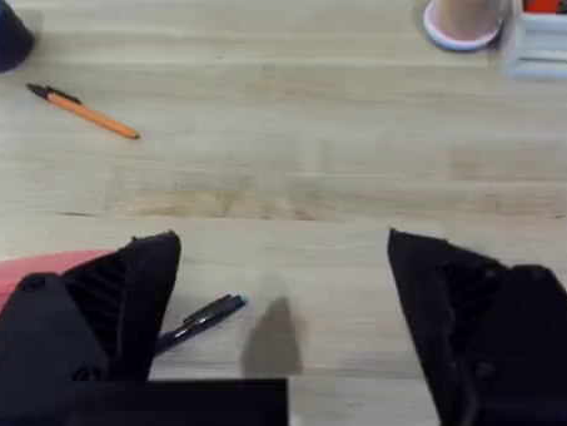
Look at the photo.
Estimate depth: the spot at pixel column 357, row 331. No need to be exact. 39 cm.
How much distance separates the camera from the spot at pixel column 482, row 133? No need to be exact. 46 cm.
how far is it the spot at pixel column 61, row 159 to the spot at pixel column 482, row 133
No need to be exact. 43 cm.
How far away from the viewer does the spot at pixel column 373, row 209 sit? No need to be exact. 43 cm.
